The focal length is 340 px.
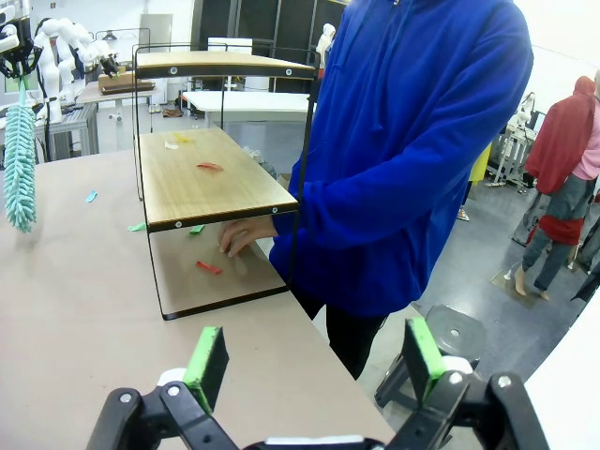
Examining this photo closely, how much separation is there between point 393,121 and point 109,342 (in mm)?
504

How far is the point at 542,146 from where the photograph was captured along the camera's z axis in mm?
1648

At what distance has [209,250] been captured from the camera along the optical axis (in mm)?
617

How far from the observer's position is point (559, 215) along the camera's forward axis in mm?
1642

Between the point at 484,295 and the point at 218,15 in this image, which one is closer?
the point at 484,295

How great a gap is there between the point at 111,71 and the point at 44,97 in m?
0.521

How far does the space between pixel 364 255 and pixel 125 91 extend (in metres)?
2.186

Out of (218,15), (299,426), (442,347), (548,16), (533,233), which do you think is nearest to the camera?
(299,426)

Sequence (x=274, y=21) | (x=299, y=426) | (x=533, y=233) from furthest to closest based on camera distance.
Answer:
(x=274, y=21) → (x=533, y=233) → (x=299, y=426)

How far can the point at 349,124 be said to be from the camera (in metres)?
0.512

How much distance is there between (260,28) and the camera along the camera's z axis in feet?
20.235

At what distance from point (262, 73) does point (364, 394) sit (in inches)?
15.85

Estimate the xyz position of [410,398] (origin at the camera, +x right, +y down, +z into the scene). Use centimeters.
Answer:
(42.9, 64.7, 116.8)

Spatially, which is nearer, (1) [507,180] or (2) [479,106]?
(2) [479,106]

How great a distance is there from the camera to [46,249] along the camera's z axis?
21.09 inches

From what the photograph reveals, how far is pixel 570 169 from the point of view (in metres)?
1.515

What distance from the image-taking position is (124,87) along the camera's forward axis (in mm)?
1991

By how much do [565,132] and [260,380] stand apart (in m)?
2.075

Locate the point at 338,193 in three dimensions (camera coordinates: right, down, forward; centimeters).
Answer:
(5.1, -5.4, 45.0)

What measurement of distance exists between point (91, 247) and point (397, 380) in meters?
1.109

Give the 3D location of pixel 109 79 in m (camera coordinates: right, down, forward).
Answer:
(-1.378, -1.114, 1.975)

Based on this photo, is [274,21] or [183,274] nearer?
[183,274]

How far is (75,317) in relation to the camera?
0.420m
